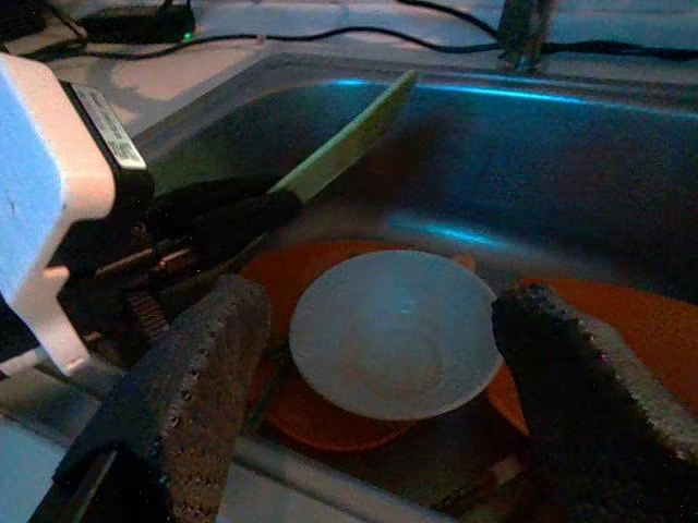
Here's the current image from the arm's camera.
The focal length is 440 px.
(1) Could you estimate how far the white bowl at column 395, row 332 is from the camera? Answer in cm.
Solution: About 37.7 cm
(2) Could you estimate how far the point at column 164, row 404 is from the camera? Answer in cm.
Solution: About 6.0 cm
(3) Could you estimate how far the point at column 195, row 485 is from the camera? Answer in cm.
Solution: About 6.3 cm
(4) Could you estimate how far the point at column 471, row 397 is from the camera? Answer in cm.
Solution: About 27.8 cm
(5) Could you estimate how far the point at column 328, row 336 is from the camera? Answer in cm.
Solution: About 35.3 cm
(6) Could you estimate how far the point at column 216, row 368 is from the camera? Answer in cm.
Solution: About 7.1 cm
